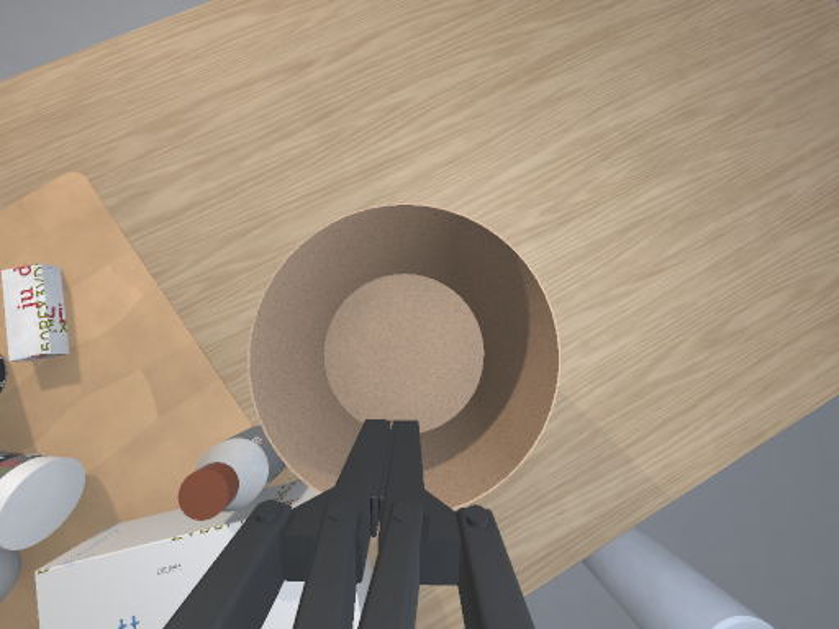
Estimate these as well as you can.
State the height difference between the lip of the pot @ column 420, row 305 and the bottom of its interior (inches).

About 5.5in

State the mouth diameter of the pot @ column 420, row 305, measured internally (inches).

About 6.3in

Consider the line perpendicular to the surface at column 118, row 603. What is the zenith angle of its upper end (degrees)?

About 0 degrees

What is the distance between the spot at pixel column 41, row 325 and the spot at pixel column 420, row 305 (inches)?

About 12.9in

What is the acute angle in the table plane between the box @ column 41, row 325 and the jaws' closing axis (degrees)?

About 77 degrees

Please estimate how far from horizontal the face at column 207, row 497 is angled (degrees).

About 0 degrees

